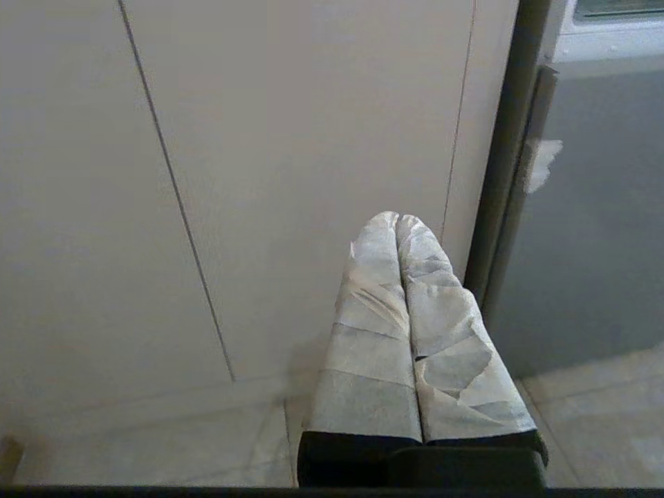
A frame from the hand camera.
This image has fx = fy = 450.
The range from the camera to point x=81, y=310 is 81cm.
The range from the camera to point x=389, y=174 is 76cm.
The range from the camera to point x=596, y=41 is 63cm.
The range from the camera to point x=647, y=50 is 65cm.
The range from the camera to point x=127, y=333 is 87cm.
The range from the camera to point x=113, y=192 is 68cm.
